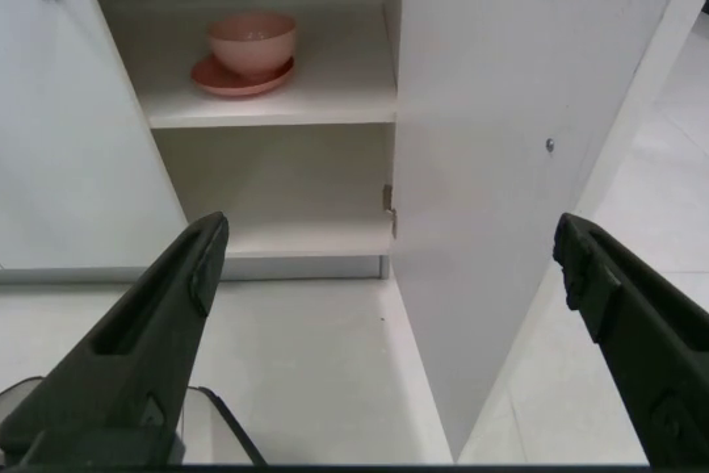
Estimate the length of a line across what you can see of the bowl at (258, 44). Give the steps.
Actual span ≈ 12.8 cm
Opposite edges: (210, 44), (294, 44)
Span in pixels = 294 - 210 = 84 px
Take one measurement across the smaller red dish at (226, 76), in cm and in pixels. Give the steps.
Actual span ≈ 16.0 cm
Opposite edges: (192, 75), (287, 78)
Span in pixels = sqrt((287 - 192)^2 + (78 - 75)^2) = 95 px
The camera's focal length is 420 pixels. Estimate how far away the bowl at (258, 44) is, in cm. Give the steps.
Distance from the camera = focal length * actual span / span in pixels = 420 * 12.8 / 84 = 64.0 cm
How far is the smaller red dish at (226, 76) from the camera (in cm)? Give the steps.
Distance from the camera = focal length * actual span / span in pixels = 420 * 16.0 / 95 = 70.7 cm
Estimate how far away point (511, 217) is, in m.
0.334
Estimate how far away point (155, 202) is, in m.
0.715
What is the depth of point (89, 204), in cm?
70.8
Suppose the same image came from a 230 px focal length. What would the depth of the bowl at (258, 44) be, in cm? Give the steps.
Distance from the camera = focal length * actual span / span in pixels = 230 * 12.8 / 84 = 35.0 cm
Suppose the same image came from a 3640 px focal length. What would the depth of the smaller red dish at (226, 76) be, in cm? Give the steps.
Distance from the camera = focal length * actual span / span in pixels = 3640 * 16.0 / 95 = 613.1 cm
